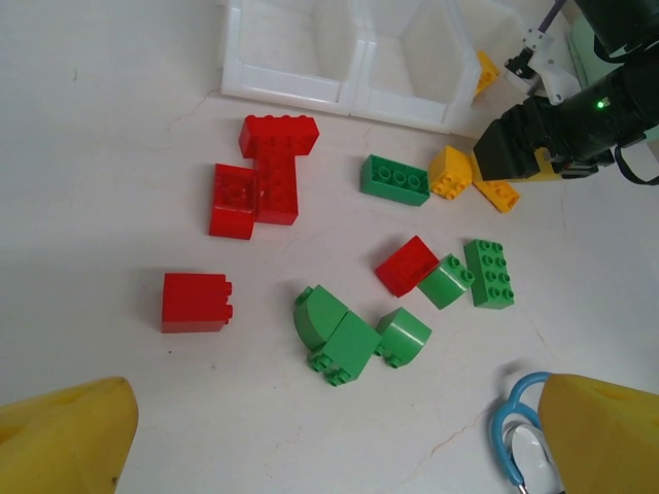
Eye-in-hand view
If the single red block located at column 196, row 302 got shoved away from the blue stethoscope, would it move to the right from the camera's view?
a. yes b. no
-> b
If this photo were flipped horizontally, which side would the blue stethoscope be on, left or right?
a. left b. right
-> a
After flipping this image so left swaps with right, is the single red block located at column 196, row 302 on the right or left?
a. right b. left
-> a
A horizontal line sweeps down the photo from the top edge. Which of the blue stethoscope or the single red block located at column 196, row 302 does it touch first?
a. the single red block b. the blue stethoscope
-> a
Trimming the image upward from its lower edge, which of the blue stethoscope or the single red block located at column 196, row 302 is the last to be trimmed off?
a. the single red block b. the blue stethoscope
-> a
